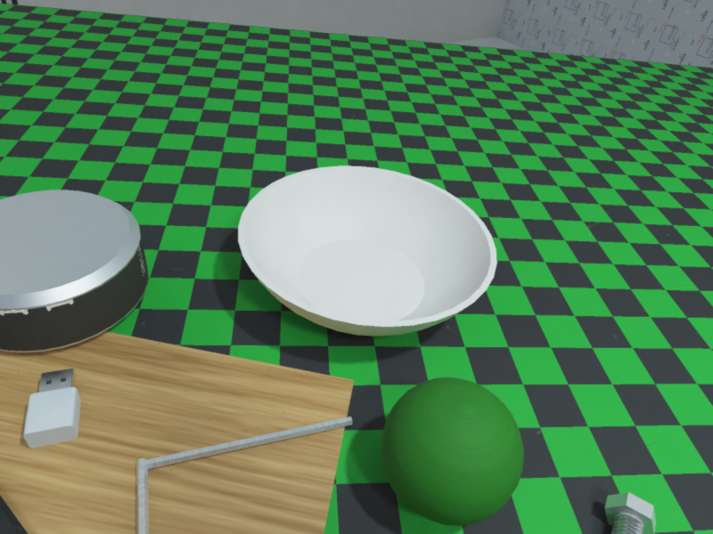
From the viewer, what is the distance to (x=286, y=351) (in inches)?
9.72

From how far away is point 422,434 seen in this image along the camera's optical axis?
0.17 meters

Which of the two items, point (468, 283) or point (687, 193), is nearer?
point (468, 283)

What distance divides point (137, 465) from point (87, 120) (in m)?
0.30

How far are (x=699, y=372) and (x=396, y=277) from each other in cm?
16.3

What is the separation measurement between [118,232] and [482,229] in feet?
0.60

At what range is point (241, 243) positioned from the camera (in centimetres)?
24.7

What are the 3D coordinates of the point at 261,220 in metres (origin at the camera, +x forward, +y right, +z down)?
(0.278, -0.051, -0.025)

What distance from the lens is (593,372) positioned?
0.26 meters

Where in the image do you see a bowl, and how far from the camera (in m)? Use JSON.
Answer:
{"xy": [366, 249], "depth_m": 0.307}

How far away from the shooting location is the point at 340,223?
1.028 feet

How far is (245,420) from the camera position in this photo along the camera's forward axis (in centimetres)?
21.7

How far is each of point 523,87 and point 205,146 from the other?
1.151ft

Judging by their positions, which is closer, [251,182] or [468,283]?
[468,283]

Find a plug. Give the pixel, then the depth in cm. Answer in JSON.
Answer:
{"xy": [53, 410], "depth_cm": 19.9}

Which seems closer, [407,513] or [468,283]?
[407,513]

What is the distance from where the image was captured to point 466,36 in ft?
11.87

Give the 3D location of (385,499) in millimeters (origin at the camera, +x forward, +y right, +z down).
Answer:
(198, 11, 89)

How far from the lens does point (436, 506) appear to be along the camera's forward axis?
0.17 m
